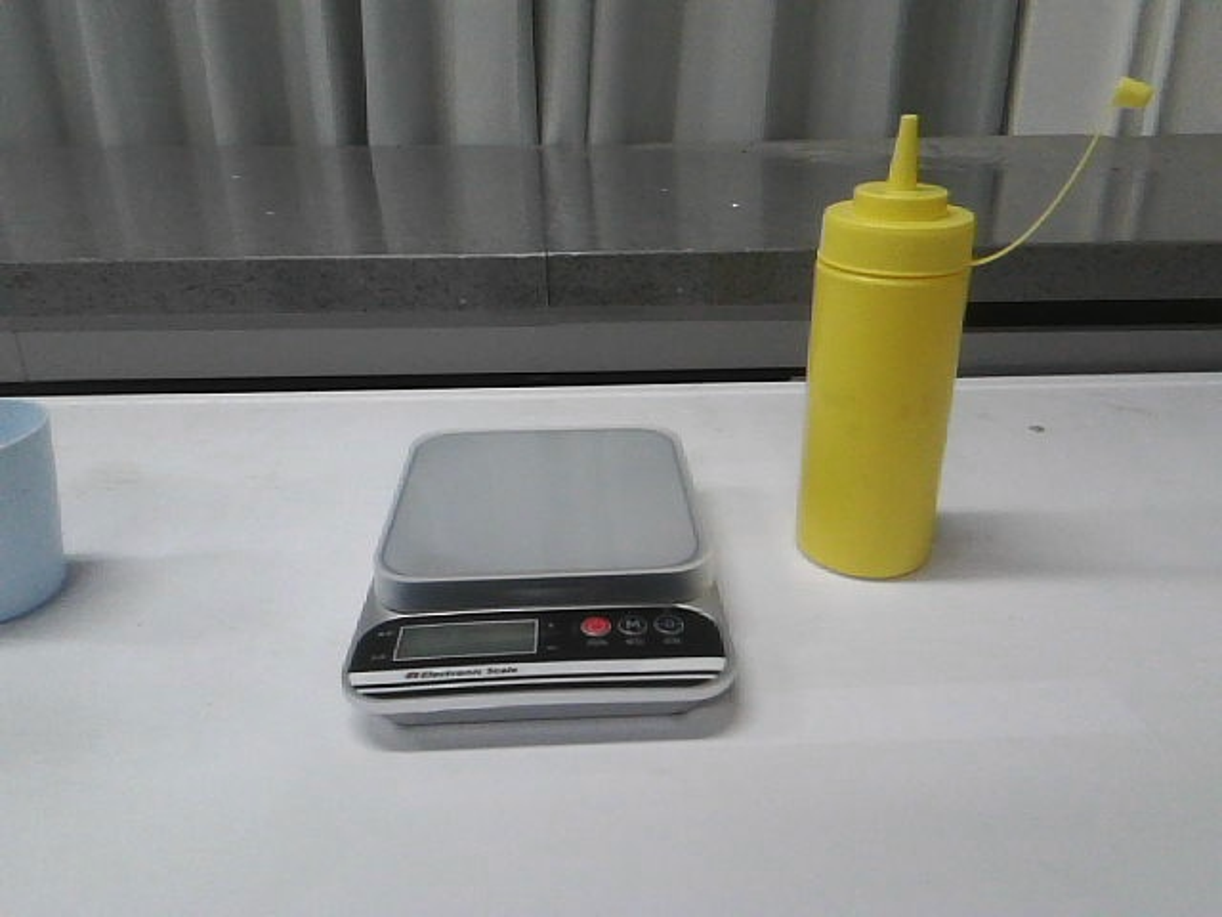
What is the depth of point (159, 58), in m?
1.211
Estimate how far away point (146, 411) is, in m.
0.628
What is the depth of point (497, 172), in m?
1.220
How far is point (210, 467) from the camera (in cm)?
54.7
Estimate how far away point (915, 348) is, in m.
0.389
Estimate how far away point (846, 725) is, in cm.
34.4
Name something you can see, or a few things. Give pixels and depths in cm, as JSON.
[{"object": "grey curtain", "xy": [75, 73], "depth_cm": 126.7}]
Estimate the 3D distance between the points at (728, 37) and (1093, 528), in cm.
93.3
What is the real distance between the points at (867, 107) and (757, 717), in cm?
107.2
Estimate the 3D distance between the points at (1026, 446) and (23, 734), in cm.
52.2
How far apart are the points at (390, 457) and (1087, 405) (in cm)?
44.3
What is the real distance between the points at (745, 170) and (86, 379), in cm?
85.5
